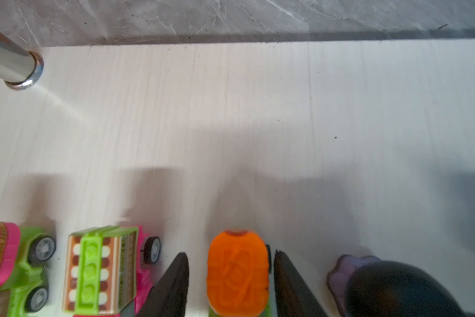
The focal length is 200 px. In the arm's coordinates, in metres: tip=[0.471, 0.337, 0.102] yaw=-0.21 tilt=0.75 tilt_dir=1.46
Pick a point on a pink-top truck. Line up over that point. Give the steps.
Pink-top truck: pixel (107, 286)
Where the gripper would land: (232, 264)
Offset right in the image ≈ -0.049 m
Offset up in the image ≈ -0.005 m
Image right, in the arm's axes = (cos(yaw), sin(yaw)) = (cos(-0.21), sin(-0.21)) = (0.978, -0.208)
Image up, in the arm's axes = (-sin(yaw), cos(yaw)) = (0.208, 0.978)
Move = offset right × image right + offset up × image up = -0.049 × (0.978, -0.208) + (-0.005) × (0.208, 0.978) = (-0.049, 0.005) m
Goal = tip + move = (0.471, 0.337) + (-0.049, 0.005) = (0.422, 0.342) m
Distance to move = √((-0.049)² + 0.005²) = 0.049 m
Already lined up (within 0.02 m)? 0.049 ≥ 0.02, so no
